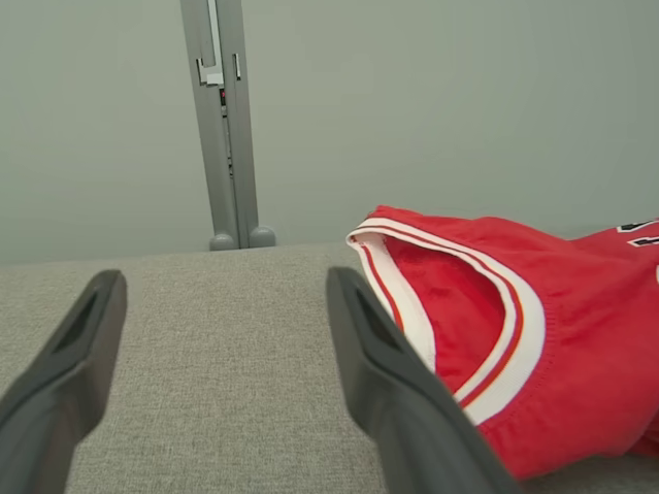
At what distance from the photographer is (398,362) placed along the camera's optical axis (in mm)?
88

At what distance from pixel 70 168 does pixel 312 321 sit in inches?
18.68

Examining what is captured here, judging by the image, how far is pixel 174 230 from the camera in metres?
0.714

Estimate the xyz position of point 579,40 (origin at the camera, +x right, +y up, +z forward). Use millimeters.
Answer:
(289, 244, 670)

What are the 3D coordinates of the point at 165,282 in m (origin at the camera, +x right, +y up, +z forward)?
(-0.130, -0.029, 0.395)

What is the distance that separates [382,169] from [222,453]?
0.539 metres

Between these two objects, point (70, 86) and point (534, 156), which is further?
point (534, 156)

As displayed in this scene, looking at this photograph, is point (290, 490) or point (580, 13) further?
point (580, 13)

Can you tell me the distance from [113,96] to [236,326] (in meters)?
0.424

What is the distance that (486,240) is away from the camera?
32.5 cm

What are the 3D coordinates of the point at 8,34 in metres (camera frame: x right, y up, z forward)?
(-0.387, 0.264, 0.548)

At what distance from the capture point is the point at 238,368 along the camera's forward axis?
0.995 feet

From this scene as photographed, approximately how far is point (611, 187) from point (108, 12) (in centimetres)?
69.6

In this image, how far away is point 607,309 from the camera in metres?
0.266

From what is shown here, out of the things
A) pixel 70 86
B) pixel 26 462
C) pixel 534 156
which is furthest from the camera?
pixel 534 156

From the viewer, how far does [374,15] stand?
63.5 cm

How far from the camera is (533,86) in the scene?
2.279 feet

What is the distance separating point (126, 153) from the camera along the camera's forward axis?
0.648m

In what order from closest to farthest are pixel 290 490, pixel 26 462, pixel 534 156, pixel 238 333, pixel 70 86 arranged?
pixel 26 462
pixel 290 490
pixel 238 333
pixel 70 86
pixel 534 156

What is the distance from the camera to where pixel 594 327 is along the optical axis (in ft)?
0.851

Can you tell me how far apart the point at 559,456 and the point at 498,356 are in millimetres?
47

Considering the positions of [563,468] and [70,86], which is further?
[70,86]

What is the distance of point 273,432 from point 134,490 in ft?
0.244
